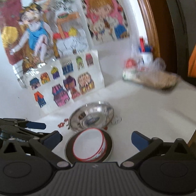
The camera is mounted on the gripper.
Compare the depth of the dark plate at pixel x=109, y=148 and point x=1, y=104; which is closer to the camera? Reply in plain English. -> The dark plate at pixel x=109, y=148 is closest.
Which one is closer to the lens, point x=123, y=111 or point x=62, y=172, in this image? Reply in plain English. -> Point x=62, y=172 is closer.
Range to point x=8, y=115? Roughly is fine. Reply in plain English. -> 17 in, roughly.
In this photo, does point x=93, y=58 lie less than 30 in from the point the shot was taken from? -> yep
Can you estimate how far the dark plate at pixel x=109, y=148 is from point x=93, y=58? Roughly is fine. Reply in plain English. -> Around 18 in, point to point.
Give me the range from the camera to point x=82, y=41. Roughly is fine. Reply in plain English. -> Maybe 19 in.
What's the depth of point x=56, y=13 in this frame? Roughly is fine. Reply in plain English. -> Close to 15 in.
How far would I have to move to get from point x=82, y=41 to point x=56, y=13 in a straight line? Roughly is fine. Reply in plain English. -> roughly 8 in
